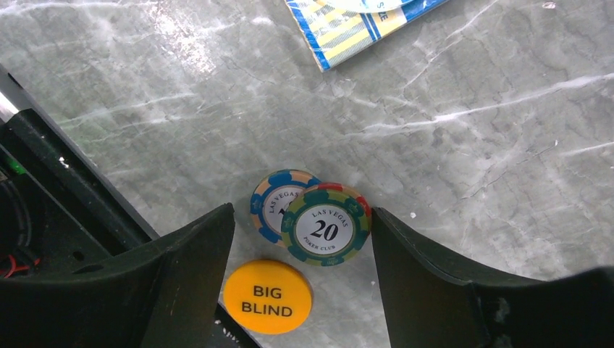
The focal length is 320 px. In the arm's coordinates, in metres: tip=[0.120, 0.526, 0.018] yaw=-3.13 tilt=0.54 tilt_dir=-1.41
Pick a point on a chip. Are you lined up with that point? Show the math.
Chip: pixel (284, 184)
Where the gripper would land: (300, 212)
Gap right in the image ~ -0.007 m
Gap up in the image ~ 0.014 m
Image right, in the arm's axes = (cos(yaw), sin(yaw)) = (cos(-3.13), sin(-3.13)) = (-1.000, -0.012)
Image up, in the arm's axes = (-sin(yaw), cos(yaw)) = (0.012, -1.000)
Move = gap right * image right + gap up * image up = -0.007 * (-1.000, -0.012) + 0.014 * (0.012, -1.000) = (0.007, -0.014) m
Goal = tip + move = (0.120, 0.526) + (0.007, -0.014) = (0.127, 0.512) m
Distance to move = sqrt(0.007**2 + (-0.014)**2) = 0.016 m
Lined up (within 0.02 m)? 0.016 < 0.02, so yes
